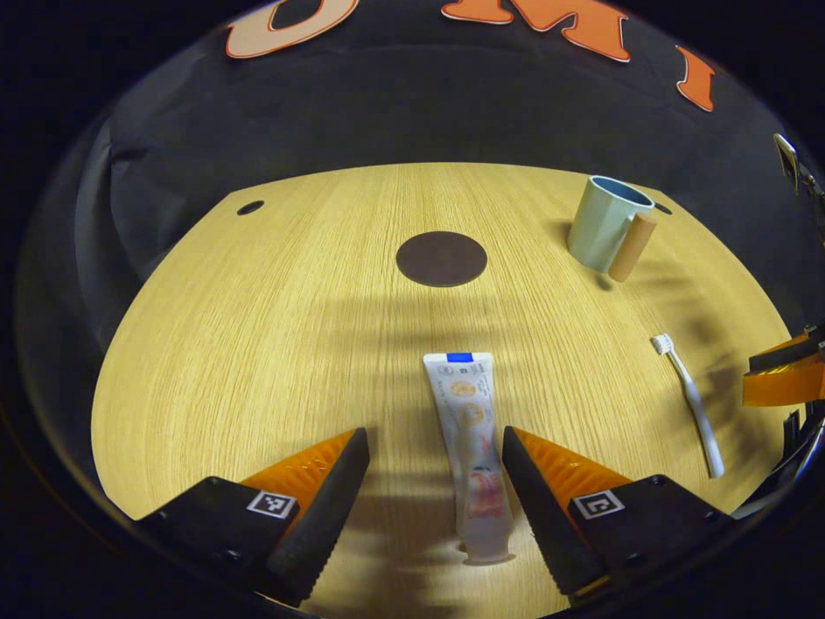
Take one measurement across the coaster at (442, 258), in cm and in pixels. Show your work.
True size ≈ 9.1 cm
Opposite edges: (395, 259), (486, 259)
Apparent size = 486 − 395 = 91 px
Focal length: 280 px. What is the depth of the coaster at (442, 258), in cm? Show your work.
Distance from the camera = focal length × true size ÷ apparent size = 280 × 9.1 ÷ 91 = 28.0 cm
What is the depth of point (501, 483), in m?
0.131
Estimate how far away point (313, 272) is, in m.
0.263
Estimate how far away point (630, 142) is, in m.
0.383
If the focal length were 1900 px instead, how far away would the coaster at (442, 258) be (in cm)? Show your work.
Distance from the camera = focal length × true size ÷ apparent size = 1900 × 9.1 ÷ 91 = 190.0 cm
